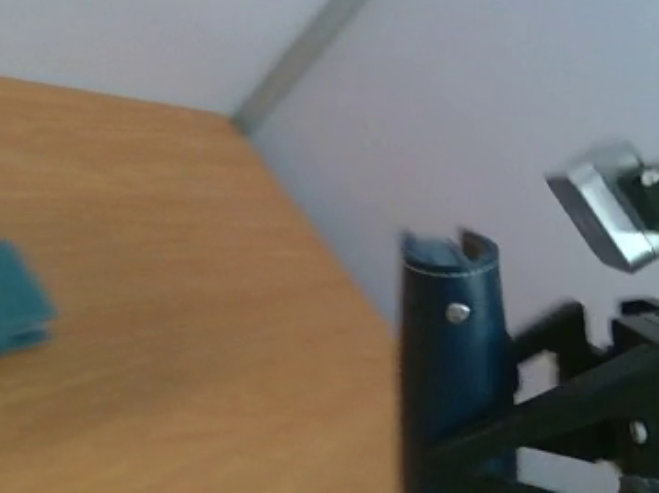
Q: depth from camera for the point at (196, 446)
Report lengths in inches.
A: Looks like 19 in.
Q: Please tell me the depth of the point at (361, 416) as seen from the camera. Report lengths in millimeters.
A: 658 mm, roughly.
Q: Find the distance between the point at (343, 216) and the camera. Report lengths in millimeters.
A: Its depth is about 892 mm.
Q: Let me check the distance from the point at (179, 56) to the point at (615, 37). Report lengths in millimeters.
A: Best guess: 447 mm.
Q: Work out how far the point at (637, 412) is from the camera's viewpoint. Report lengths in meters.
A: Maybe 0.22 m.
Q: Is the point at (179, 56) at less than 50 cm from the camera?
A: Nope
